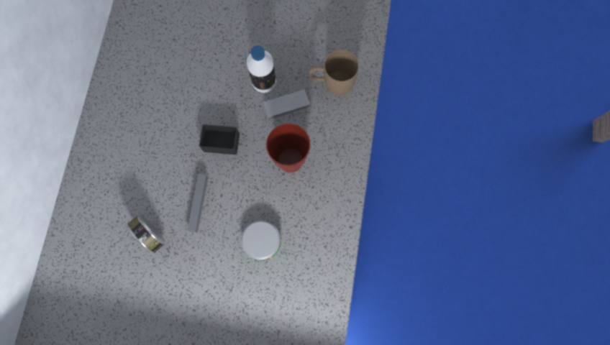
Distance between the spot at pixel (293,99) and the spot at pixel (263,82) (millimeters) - 82 mm
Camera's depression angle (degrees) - 76°
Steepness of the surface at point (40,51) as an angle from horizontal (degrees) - 90°
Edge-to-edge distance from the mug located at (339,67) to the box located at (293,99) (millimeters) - 29 mm
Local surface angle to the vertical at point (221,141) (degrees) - 90°
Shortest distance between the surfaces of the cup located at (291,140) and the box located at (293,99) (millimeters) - 80 mm
